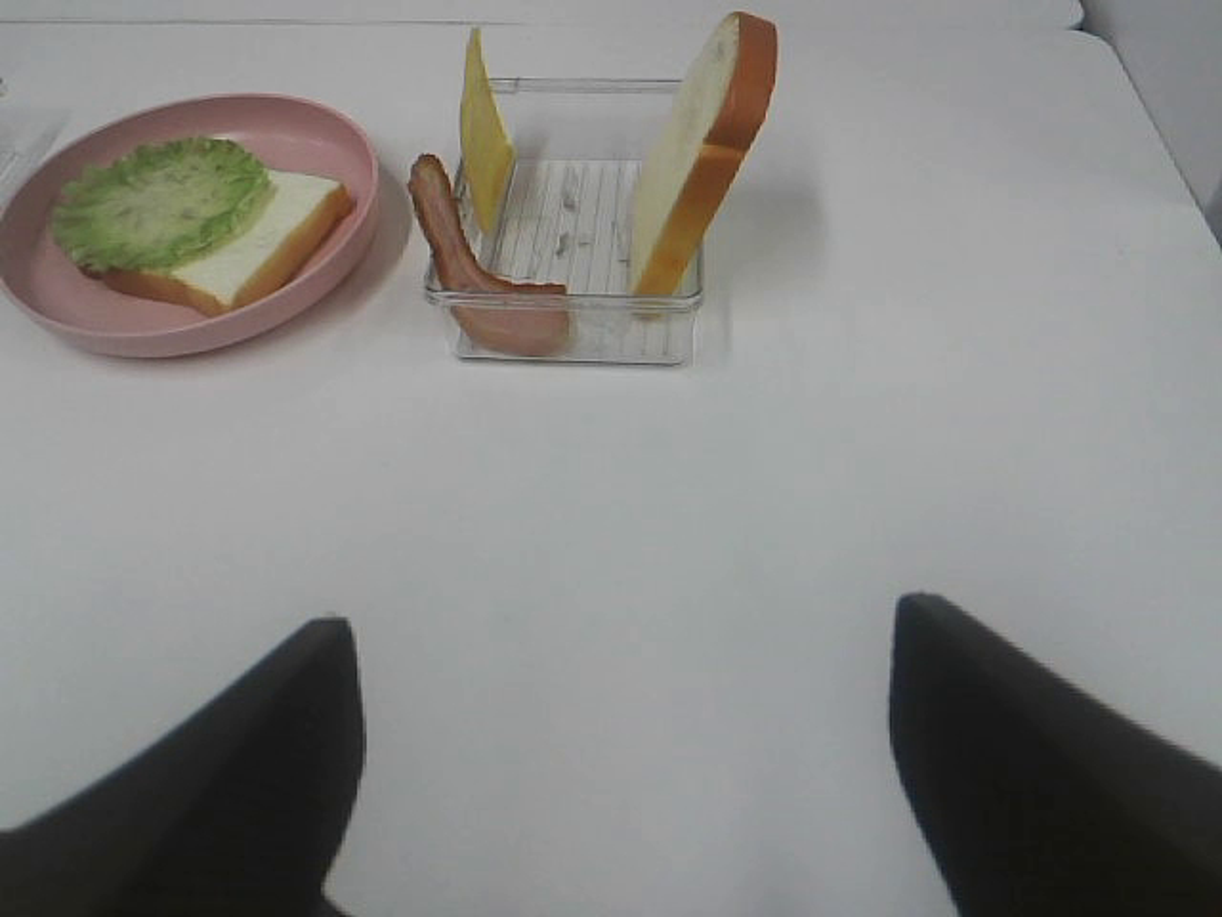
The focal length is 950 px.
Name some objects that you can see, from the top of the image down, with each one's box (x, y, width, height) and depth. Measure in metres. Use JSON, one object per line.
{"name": "bread slice", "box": [630, 11, 147, 283], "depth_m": 0.413}
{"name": "yellow cheese slice", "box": [460, 29, 56, 204], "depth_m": 0.541}
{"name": "pink plate", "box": [0, 94, 378, 263], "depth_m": 0.589}
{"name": "green lettuce", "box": [52, 138, 223, 135], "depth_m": 0.527}
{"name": "brown bacon strip", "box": [409, 153, 160, 204], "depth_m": 0.466}
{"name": "bread slice", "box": [99, 170, 254, 147], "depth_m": 0.524}

